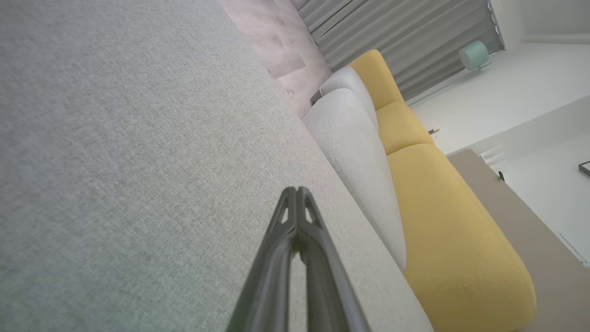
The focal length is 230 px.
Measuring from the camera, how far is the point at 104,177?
113mm

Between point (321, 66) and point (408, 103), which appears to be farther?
point (408, 103)

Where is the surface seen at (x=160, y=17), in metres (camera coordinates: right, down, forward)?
(-0.124, -0.145, 0.201)

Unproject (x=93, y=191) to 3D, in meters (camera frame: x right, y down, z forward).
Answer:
(-0.099, 0.008, 0.107)

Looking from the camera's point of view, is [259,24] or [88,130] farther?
[259,24]

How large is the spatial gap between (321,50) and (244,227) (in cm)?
359.5

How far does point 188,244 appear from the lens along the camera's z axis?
0.443 feet

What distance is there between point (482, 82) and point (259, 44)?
2.461m

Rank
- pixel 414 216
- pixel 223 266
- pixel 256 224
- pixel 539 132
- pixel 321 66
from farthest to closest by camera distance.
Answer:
pixel 321 66
pixel 539 132
pixel 414 216
pixel 256 224
pixel 223 266

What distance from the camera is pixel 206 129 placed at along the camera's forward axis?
18.3 cm

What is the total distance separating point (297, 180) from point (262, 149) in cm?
5.8

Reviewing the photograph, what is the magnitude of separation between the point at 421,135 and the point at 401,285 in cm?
146.6

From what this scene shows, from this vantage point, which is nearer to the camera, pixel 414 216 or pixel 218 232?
pixel 218 232

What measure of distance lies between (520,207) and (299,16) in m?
3.144

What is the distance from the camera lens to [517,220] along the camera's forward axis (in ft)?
3.355

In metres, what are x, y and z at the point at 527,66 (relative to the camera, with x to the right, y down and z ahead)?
(2.292, -1.076, 2.075)

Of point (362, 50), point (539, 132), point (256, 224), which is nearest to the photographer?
point (256, 224)

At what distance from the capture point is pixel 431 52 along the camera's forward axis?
9.663 ft

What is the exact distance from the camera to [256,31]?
144.2 centimetres

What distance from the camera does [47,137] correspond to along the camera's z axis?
100 mm

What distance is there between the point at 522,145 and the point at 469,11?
2163 millimetres

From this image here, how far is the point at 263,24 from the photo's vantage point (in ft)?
5.340

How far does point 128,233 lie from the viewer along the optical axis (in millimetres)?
113
